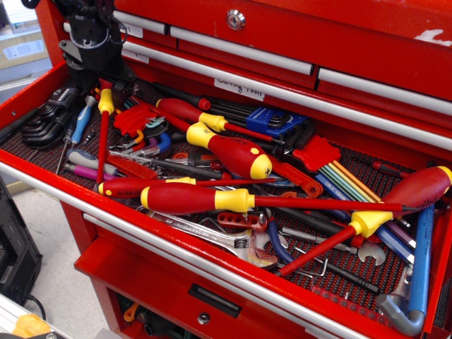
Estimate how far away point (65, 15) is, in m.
0.44
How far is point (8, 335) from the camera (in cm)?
25.6
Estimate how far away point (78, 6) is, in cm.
43.2
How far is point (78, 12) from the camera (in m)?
0.43
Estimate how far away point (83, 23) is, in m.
0.43
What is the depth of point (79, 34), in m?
0.45
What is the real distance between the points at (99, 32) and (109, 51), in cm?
4.3
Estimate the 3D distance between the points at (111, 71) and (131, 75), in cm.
2.3
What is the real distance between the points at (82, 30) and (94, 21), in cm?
2.0
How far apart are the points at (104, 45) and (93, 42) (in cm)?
2.0
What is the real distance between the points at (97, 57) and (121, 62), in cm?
3.5
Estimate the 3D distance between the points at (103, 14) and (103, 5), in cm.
1.1
